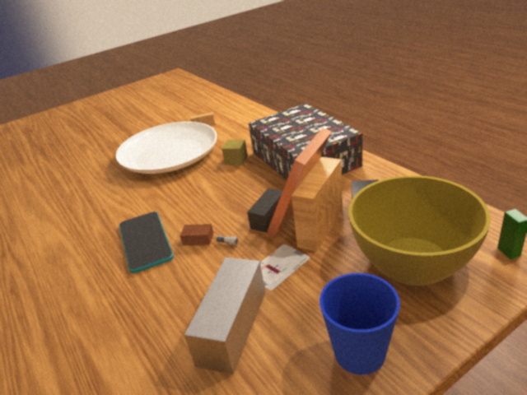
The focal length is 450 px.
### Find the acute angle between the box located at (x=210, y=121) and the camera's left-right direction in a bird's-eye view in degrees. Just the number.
12

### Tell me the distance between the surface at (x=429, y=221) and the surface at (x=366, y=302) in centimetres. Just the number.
20.9

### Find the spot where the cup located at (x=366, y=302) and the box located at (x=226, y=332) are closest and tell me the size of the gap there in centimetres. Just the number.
9.9

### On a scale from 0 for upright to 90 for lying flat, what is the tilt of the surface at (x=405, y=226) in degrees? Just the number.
35

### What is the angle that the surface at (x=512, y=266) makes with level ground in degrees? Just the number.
0

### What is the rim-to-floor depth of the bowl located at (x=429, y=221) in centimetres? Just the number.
8.5

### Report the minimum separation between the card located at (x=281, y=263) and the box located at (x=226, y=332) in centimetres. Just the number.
0.7

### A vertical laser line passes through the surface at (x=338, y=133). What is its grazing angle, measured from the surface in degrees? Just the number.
90

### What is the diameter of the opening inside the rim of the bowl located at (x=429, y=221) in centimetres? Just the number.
16.6

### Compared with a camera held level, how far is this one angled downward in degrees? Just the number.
33

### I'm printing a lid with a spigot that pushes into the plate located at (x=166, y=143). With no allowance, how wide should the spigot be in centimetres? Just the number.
22.0

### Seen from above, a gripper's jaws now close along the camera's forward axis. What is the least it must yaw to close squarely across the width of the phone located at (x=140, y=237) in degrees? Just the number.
68

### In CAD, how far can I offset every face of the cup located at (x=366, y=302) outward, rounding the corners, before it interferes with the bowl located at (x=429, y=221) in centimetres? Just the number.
4.7

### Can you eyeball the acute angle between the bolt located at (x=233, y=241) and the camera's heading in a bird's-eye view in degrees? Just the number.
62

